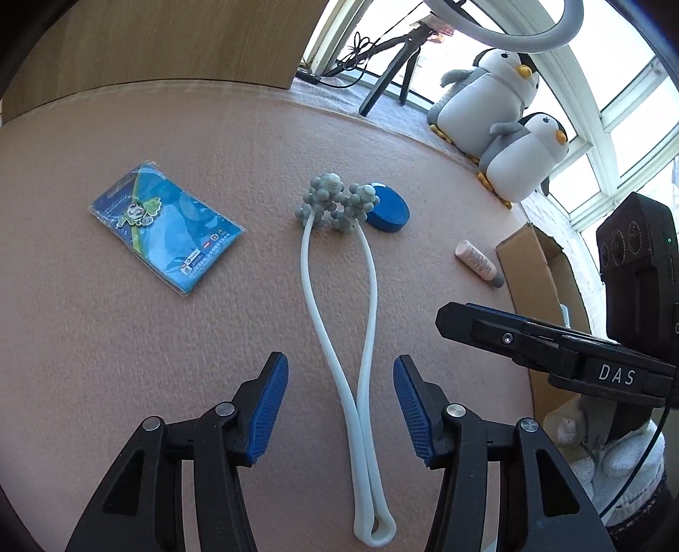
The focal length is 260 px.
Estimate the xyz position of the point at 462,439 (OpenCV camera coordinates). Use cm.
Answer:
(3.5, 4.4, 6.1)

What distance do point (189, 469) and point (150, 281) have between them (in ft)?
0.350

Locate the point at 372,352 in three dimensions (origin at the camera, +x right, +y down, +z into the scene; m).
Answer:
(0.021, 0.042, 0.168)

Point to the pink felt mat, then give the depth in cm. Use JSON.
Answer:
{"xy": [127, 340], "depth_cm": 10.5}

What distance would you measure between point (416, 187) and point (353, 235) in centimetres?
13.7

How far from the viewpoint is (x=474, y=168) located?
43.1cm

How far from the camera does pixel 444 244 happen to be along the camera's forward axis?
257 millimetres

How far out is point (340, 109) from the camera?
0.303 meters

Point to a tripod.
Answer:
(394, 66)

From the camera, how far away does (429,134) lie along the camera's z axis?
40.8 centimetres

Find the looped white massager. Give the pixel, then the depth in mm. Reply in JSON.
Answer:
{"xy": [326, 345], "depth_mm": 154}

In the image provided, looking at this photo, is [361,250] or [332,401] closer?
[332,401]

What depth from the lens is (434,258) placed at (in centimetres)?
23.9

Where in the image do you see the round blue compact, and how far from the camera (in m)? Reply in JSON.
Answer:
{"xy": [388, 208], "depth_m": 0.219}

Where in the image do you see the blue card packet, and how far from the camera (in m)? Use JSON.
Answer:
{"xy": [166, 229], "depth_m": 0.133}

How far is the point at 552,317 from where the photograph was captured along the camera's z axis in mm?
221

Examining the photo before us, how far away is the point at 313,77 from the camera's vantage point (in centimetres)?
31.2

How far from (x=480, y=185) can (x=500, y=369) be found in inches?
13.24

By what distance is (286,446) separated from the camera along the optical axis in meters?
0.121

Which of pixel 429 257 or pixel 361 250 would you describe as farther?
pixel 429 257

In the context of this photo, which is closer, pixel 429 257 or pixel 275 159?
pixel 275 159

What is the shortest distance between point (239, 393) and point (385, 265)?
0.493 ft
